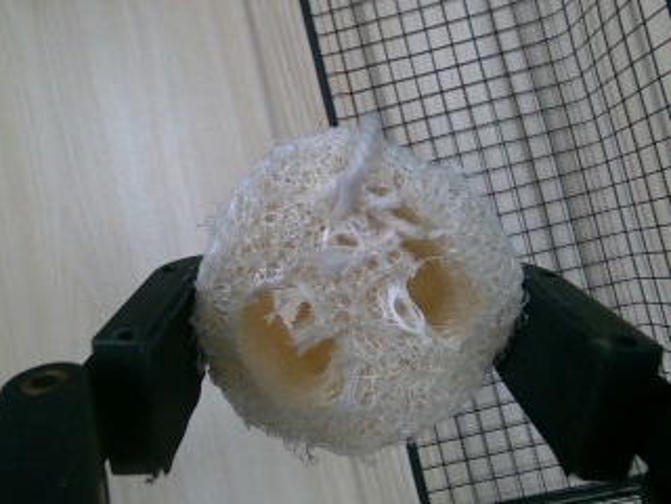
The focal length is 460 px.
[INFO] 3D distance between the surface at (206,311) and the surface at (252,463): 0.22 m
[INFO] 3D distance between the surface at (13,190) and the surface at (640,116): 0.38 m
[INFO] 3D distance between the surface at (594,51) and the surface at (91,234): 0.32 m
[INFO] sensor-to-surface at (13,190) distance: 0.27 m
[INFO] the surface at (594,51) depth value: 0.27 m
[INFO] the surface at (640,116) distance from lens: 0.27 m
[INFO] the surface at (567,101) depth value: 0.27 m
